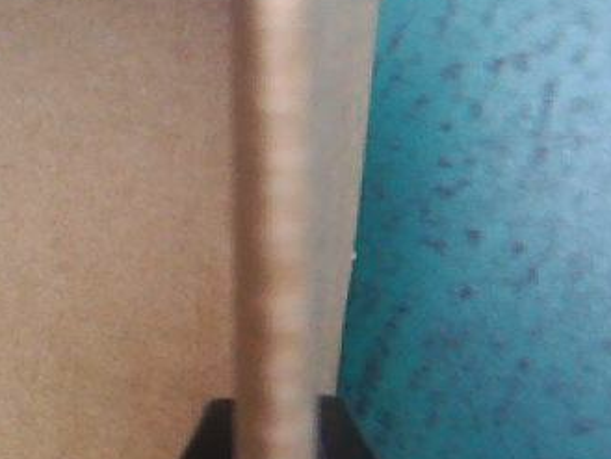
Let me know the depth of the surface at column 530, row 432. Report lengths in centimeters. 18.7
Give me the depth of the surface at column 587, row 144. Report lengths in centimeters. 19.0
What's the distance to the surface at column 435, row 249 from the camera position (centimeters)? 19.6
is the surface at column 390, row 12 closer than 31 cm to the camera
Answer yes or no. Yes
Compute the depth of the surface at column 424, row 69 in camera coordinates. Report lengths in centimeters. 20.1
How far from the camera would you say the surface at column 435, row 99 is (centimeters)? 19.9
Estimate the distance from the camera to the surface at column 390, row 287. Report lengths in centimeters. 19.8
